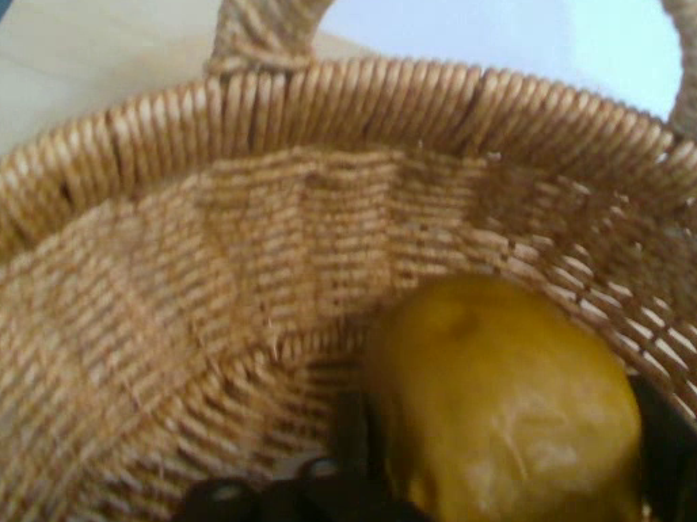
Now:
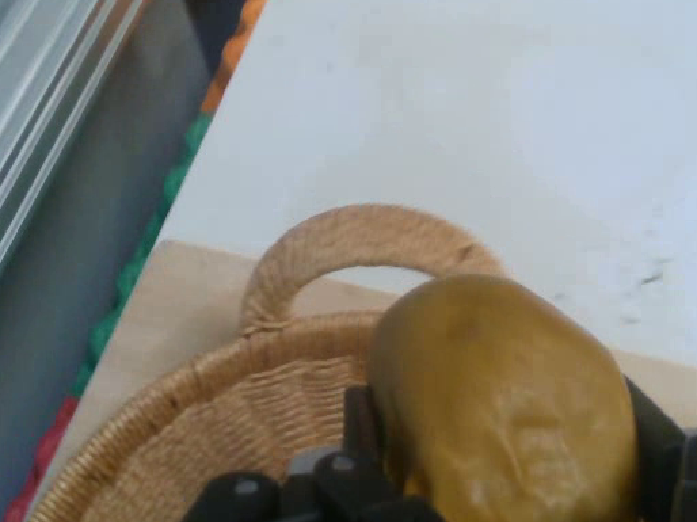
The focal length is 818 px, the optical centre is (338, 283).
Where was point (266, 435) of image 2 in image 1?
[226, 277]
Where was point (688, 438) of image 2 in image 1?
on the gripper
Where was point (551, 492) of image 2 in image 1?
moved
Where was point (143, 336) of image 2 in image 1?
[19, 89]
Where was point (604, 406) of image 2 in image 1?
moved
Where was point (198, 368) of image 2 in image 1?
[120, 127]
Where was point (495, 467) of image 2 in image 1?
moved
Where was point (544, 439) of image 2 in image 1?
moved
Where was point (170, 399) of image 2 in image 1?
[58, 183]
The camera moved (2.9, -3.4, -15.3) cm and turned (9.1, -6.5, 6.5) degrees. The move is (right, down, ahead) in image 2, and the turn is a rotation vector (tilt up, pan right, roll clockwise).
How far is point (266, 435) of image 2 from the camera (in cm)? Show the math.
Match in image 1: (226, 277)
Lens distortion: small
With the camera's turn undone = (226, 277) rotated by (-9.1, 6.5, -6.5) degrees = (326, 415)
Parallax in x = 326 − 266 = 60 px
Pixels from centre = 326 − 338 = -12 px
Depth = (focal length × move right − pixels from centre × move ahead) ÷ parallax = (818 × 2.9 − (-12) × (-15.3)) ÷ 60 = (2372.2 − 183.6) ÷ 60 = 2188.6 ÷ 60 = 36.5 cm
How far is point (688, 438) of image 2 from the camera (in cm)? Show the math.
Match in image 1: it moves with the camera, so can't triangulate
Depth by eye ≈ 14.1 cm
